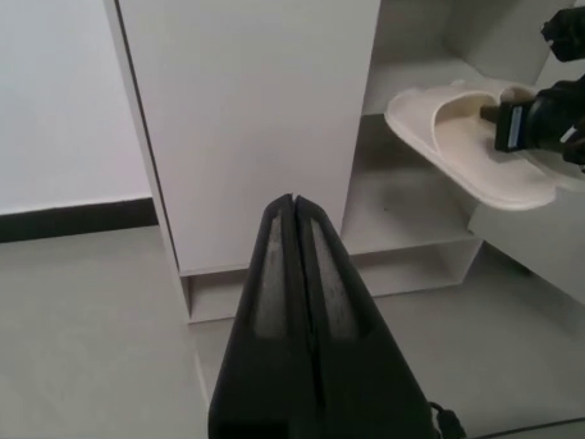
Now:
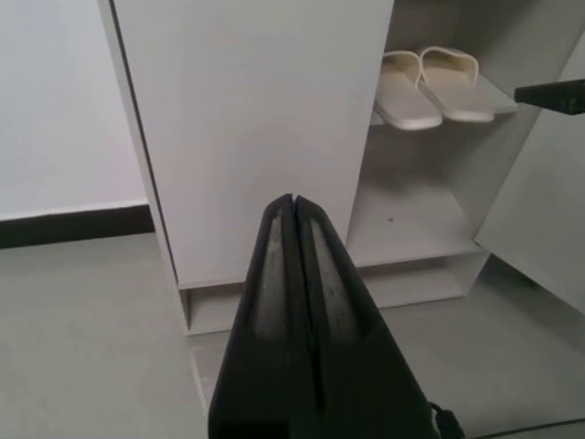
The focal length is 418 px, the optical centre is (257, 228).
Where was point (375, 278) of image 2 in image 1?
[371, 267]
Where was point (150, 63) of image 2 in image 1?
[153, 55]
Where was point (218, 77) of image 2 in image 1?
[217, 69]
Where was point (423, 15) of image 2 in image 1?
[414, 12]
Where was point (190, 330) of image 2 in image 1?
[191, 318]
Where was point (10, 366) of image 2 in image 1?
[18, 354]
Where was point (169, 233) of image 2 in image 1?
[172, 225]
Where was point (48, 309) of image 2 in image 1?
[53, 299]
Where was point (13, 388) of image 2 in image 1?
[21, 375]
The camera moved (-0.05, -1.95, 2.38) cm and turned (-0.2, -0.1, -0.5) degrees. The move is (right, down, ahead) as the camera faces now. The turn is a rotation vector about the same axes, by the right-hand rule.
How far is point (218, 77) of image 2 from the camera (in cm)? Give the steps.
Same point in image 1: (217, 69)
Lens distortion: small
Corrected for the turn = (217, 69) rotated by (0.2, 0.1, 0.5) degrees = (219, 67)
Parallax in y = 67 − 77 = -10 px
Pixels from centre = 67 − 228 = -161 px
Depth = (focal length × move down − pixels from centre × move ahead) / parallax = (418 × (-1.95) − (-161) × 2.38) / (-10) = (-815.1 − (-383.18)) / (-10) = -431.92 / (-10) = 43.2 cm
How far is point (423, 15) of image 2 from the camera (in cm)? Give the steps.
Same point in image 1: (414, 12)
Lens distortion: small
Corrected for the turn = (414, 12) rotated by (0.2, 0.1, 0.5) degrees = (417, 11)
Parallax in x = 417 − 423 = -6 px, too small to triangulate
Estimated depth ≈ 70.4 cm
